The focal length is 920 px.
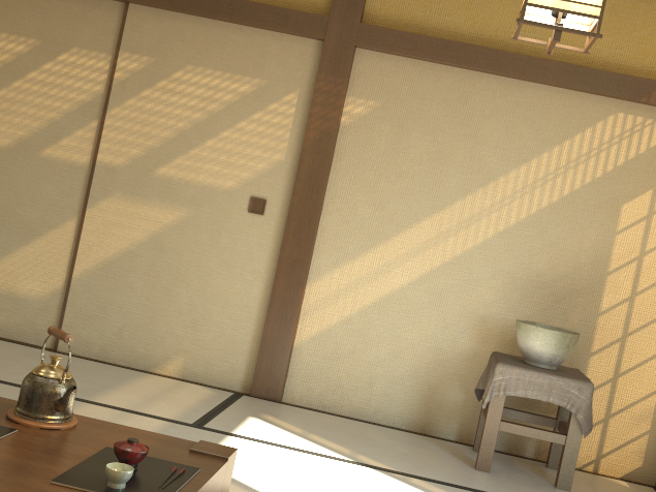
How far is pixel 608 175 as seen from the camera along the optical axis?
5.43 metres

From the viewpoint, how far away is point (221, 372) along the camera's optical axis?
5750 mm

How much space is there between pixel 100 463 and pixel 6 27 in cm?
408

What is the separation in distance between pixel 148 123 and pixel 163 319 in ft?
4.04

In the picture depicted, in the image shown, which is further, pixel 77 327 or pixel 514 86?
pixel 77 327

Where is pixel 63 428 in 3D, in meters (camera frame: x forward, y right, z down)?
(2.97, -0.83, 0.58)

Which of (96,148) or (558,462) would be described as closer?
(558,462)

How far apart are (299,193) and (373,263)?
0.62m

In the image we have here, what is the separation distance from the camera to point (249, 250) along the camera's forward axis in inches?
225

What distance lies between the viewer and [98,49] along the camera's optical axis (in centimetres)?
586

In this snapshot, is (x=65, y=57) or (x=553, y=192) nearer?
(x=553, y=192)

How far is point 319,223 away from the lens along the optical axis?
5658mm

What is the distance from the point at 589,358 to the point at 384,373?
1242mm

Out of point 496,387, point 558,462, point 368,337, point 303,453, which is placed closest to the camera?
point 303,453

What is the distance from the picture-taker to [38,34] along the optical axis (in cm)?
591

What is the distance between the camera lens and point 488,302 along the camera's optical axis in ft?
18.1

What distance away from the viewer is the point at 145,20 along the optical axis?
580 centimetres

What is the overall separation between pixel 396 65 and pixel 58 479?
3.73 metres

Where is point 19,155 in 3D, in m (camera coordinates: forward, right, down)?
(5.93, -1.95, -0.57)

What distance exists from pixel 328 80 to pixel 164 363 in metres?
2.03

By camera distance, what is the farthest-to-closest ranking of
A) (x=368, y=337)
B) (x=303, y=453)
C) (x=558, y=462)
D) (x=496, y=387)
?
(x=368, y=337) → (x=558, y=462) → (x=496, y=387) → (x=303, y=453)

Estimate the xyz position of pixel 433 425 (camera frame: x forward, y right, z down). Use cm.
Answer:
(558, 64, 109)

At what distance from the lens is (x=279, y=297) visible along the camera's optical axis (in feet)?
18.4
